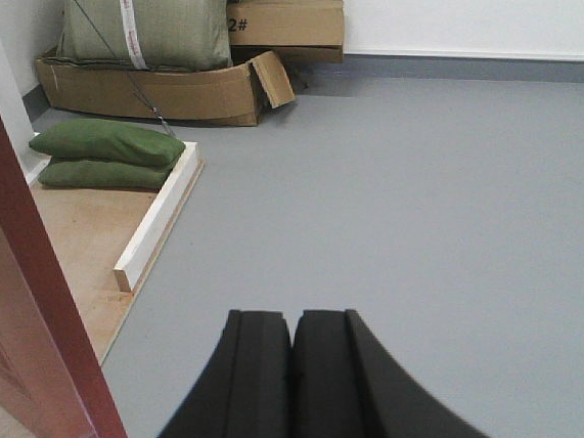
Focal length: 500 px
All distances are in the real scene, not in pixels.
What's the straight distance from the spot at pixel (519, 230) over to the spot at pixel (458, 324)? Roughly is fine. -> approx. 46 cm
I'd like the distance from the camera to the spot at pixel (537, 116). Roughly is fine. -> approx. 215 cm
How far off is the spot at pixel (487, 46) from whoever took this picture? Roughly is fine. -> approx. 237 cm
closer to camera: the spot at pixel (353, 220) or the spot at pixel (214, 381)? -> the spot at pixel (214, 381)
